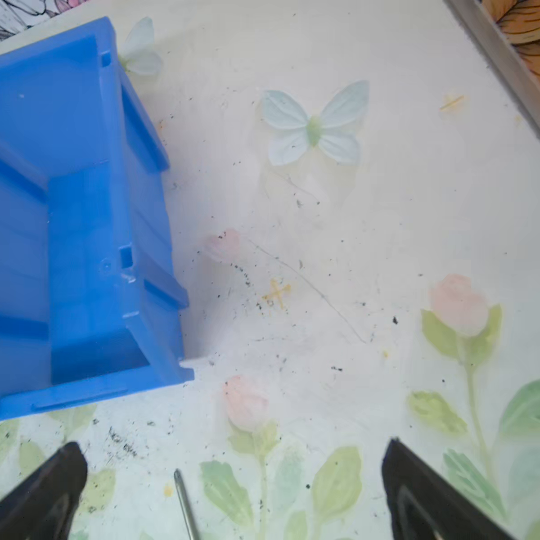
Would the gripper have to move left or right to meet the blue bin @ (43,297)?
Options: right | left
left
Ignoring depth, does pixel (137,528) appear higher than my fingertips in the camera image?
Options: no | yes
no
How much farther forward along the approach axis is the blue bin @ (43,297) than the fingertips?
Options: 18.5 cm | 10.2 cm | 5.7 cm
18.5 cm
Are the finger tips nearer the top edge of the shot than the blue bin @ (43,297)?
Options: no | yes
no
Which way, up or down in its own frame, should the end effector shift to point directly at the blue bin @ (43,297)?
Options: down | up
down
